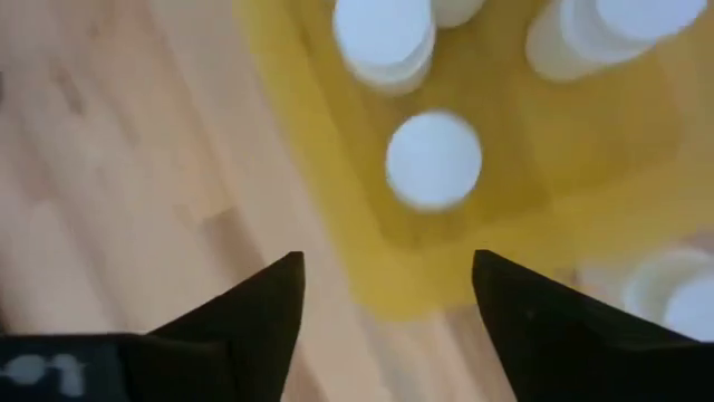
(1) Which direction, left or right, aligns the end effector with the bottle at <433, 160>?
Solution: Right
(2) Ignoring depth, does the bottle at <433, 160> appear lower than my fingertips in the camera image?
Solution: No
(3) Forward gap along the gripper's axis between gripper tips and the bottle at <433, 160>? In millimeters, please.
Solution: 37 mm
